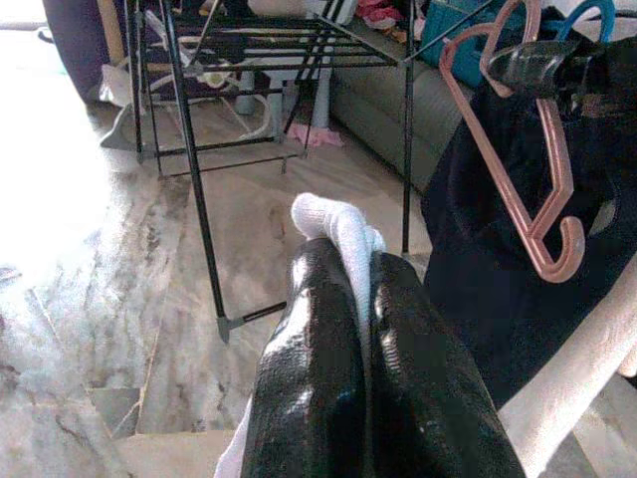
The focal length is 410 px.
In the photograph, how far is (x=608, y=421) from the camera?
2.954 ft

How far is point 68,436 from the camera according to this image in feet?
2.272

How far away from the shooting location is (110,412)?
73.3 cm

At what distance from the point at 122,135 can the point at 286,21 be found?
2.104 feet

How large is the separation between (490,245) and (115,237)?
0.965 m

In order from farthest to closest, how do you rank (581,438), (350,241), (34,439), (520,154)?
1. (581,438)
2. (34,439)
3. (520,154)
4. (350,241)

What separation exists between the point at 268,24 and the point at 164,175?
0.559 meters

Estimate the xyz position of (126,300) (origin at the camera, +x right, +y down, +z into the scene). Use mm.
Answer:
(-449, 140, 915)

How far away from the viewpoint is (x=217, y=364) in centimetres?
83.3

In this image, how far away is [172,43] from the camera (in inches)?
26.04

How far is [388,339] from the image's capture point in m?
0.062

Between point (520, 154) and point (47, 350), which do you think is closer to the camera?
point (520, 154)

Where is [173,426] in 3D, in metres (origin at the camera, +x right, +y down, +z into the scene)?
(-0.275, 0.343, 0.733)

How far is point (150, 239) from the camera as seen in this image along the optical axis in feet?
3.510

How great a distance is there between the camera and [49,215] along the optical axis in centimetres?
107.4

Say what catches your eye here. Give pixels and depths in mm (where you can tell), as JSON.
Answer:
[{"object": "cloth", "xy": [338, 229], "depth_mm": 81}, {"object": "pink hanger", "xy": [497, 174]}]

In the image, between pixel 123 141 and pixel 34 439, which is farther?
pixel 123 141

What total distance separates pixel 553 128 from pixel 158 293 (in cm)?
88.1
